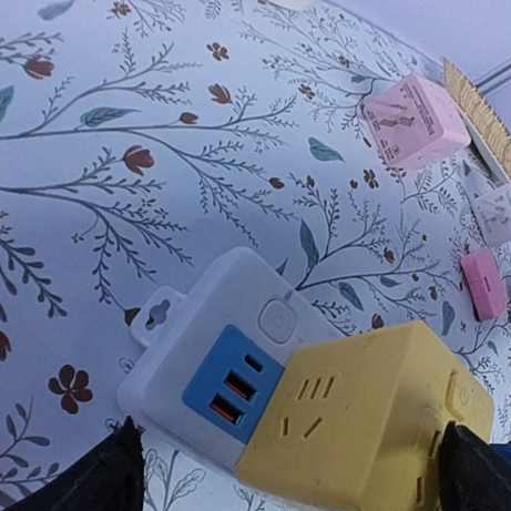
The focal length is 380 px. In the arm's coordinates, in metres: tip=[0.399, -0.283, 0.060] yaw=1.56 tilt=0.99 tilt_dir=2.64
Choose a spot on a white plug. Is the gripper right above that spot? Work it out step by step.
White plug: pixel (202, 382)
Going straight down, the gripper lands at: (290, 451)
Gap right in the image ≈ -0.013 m
Gap up in the image ≈ 0.020 m
Image right, in the arm's axes = (cos(yaw), sin(yaw)) = (cos(1.56), sin(1.56)) = (0.011, 1.000)
Image up, in the arm's axes = (-sin(yaw), cos(yaw)) = (-1.000, 0.011)
Move = gap right × image right + gap up × image up = -0.013 × (0.011, 1.000) + 0.020 × (-1.000, 0.011) = (-0.020, -0.013) m
Target = tip + move = (0.399, -0.283) + (-0.020, -0.013) = (0.379, -0.296) m
Length of the move = √((-0.020)² + (-0.013)²) = 0.024 m
Lined up (within 0.02 m)? 0.024 ≥ 0.02, so no
